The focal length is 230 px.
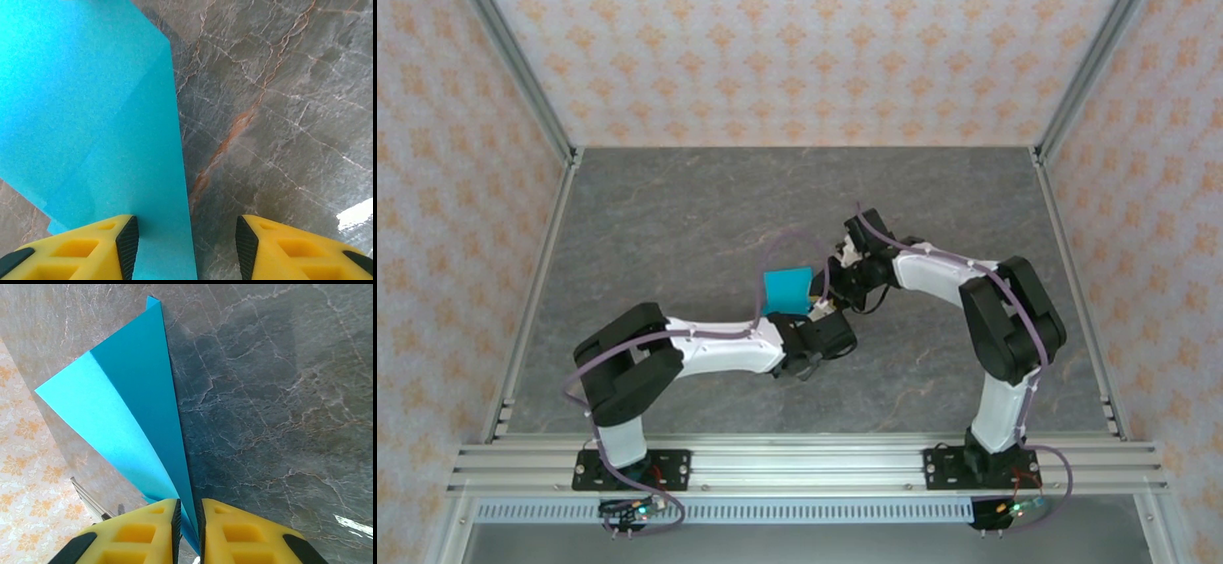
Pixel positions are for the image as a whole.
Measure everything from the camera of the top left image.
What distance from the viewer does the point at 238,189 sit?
0.101 meters

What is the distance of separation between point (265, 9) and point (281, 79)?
0.030 m

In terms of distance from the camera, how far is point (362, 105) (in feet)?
0.272

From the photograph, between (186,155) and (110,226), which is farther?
(186,155)

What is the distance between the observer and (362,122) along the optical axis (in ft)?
0.272

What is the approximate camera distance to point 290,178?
0.093m

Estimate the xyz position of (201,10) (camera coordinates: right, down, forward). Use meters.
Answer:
(0.008, -0.058, 0.102)

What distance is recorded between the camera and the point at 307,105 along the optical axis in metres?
0.089

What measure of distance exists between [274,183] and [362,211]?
3.2 centimetres

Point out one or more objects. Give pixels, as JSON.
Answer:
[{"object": "paper", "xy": [87, 117]}]

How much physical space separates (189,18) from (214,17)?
12 mm

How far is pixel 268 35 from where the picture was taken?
0.093 metres

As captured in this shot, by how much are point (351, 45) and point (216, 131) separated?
0.059 m

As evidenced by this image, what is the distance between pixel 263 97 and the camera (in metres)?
0.095

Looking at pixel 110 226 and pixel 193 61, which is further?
pixel 193 61

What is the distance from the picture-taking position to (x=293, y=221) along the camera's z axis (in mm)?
93

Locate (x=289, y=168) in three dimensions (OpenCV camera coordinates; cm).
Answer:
(4.3, 1.2, 9.3)
